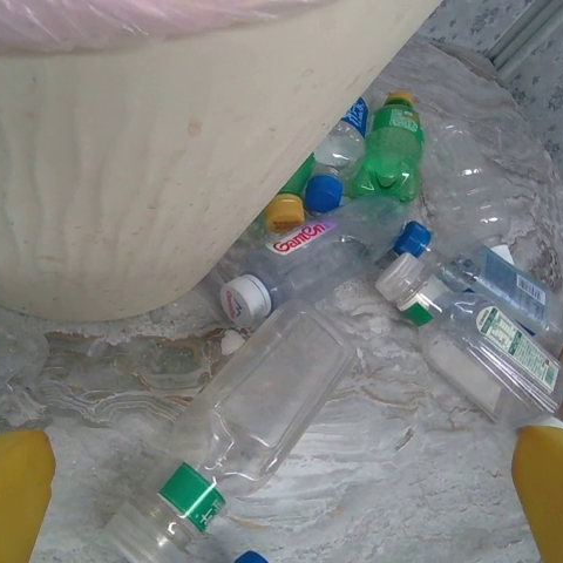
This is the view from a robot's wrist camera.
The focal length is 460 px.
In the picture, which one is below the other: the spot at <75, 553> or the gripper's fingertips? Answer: The spot at <75, 553> appears below the gripper's fingertips in the picture.
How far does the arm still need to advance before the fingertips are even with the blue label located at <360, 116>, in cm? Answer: Estimated 36.8cm.
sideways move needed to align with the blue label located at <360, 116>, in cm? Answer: Roughly 7.2cm right for the blue label located at <360, 116>.
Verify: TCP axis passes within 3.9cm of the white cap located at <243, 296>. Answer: No.
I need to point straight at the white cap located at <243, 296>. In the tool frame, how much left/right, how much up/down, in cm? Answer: The sideways and vertical offset from the gripper's axis to the white cap located at <243, 296> is 2.3cm left and 6.1cm down.
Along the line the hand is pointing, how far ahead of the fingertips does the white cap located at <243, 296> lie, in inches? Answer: About 7.4in, forward only.
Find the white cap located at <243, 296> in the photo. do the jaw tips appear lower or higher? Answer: The jaw tips are lower in the photo.
